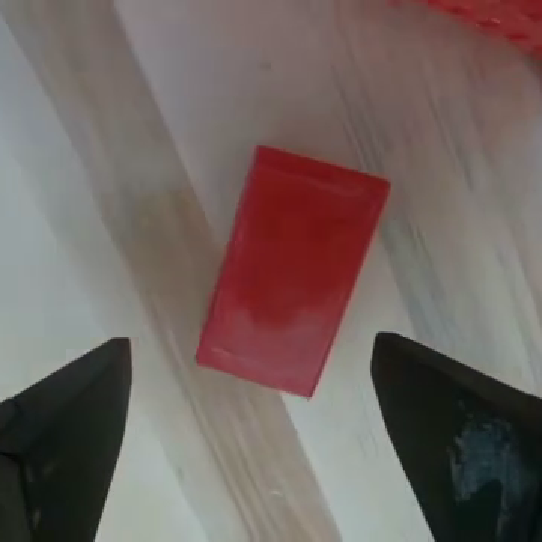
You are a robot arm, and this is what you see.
Jaw opening for the flat red rectangle at <291, 270>? I need it in centimeters. Round it. Answer in a sentence.
The physical width of the flat red rectangle at <291, 270> comes out to 3 cm.
Longest visible extent of the flat red rectangle at <291, 270>? I need it in centimeters. Round it. Answer in a sentence.
The longest visible dimension of the flat red rectangle at <291, 270> is 6 cm.
